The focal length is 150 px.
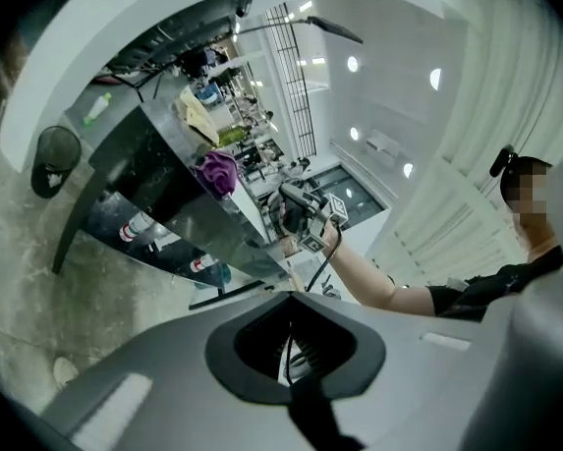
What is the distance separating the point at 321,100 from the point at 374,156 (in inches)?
125.91

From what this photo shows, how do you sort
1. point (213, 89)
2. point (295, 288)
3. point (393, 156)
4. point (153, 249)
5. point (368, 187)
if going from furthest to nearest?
point (368, 187) > point (393, 156) > point (295, 288) > point (153, 249) > point (213, 89)

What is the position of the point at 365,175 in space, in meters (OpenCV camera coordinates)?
(3.599, -2.130, 5.604)

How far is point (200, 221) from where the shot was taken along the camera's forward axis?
0.328 metres

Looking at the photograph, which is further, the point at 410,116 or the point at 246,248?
the point at 410,116

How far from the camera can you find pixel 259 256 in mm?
560

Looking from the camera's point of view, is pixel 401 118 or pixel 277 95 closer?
pixel 401 118

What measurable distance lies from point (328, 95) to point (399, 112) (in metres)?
2.933

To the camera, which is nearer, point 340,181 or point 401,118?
point 401,118

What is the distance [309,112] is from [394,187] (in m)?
4.614

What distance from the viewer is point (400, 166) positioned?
430.0 centimetres

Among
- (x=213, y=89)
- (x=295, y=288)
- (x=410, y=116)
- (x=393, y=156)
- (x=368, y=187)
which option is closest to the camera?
(x=213, y=89)

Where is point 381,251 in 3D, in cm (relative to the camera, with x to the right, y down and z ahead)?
(261.8, 69.3, 342.6)

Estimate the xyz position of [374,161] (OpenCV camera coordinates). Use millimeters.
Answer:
(3876, -2649, 5238)

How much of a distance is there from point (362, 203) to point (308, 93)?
16.213ft

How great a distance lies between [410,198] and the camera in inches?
64.76

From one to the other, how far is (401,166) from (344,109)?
10.854 feet

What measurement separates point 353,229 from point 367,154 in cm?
346.3

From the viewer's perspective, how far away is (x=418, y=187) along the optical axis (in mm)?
1422

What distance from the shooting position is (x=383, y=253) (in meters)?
3.392

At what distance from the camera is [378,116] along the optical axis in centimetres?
395.6

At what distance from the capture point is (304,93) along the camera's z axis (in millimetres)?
4551

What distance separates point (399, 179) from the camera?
4541 millimetres
